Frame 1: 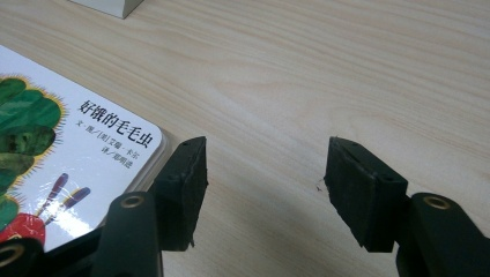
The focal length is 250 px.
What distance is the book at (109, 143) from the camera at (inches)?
5.1
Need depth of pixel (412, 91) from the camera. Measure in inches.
6.1
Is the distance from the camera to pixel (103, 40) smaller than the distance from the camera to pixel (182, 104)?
no
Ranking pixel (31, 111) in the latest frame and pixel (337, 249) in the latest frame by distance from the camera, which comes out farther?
pixel (31, 111) in the latest frame
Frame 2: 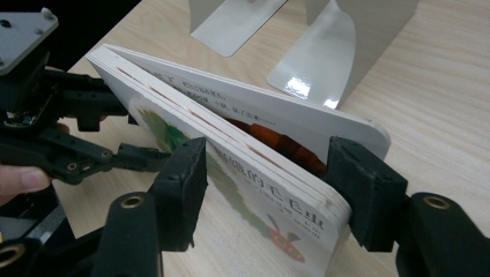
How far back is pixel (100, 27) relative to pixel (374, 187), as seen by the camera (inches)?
15.9
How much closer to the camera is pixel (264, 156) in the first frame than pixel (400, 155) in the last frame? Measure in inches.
2.1
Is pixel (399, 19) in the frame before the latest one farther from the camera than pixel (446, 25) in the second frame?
no
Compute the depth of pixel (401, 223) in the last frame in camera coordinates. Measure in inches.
2.7
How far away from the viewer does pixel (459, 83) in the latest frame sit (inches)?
8.0
